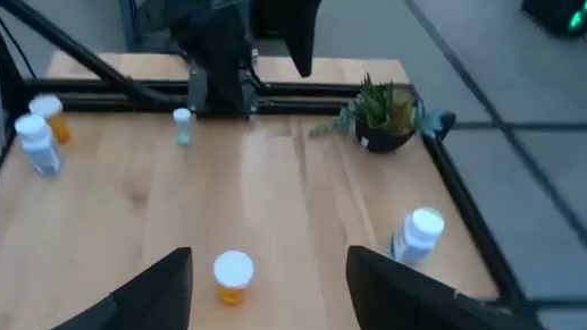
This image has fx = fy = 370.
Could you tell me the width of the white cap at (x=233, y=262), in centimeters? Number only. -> 4.5
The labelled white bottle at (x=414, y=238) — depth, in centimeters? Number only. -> 45.5
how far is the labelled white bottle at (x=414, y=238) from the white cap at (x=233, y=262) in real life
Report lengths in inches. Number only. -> 9.0
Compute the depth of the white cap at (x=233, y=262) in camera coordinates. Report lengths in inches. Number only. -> 16.6
